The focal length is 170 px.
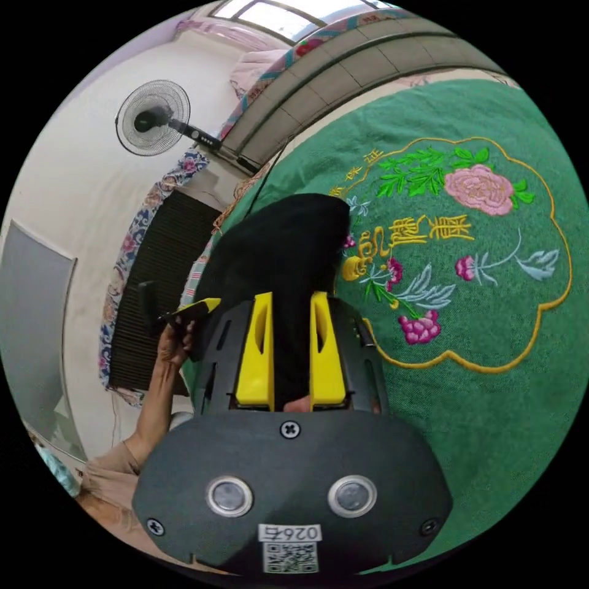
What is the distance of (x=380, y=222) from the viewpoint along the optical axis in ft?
0.514

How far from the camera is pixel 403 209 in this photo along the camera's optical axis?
0.138 m

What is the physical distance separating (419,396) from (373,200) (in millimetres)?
199

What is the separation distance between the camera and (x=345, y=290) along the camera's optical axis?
174 millimetres

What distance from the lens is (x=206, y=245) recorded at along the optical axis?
1.074 m

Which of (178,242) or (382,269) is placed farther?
(178,242)

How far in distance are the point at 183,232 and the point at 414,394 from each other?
4.319 ft

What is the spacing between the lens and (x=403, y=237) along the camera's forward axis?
134 millimetres

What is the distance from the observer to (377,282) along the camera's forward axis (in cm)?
14.7

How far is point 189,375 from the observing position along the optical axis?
0.528 meters

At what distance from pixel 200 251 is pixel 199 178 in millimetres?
631

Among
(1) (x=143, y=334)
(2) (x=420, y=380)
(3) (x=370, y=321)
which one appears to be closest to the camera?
(2) (x=420, y=380)

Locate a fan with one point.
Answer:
(153, 116)

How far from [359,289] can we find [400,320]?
0.052 m

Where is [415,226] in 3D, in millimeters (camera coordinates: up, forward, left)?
(67, 126, -108)

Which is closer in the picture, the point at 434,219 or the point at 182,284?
the point at 434,219

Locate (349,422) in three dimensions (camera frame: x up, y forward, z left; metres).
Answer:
(-0.039, 0.046, -0.017)

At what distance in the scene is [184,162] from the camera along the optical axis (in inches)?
34.91
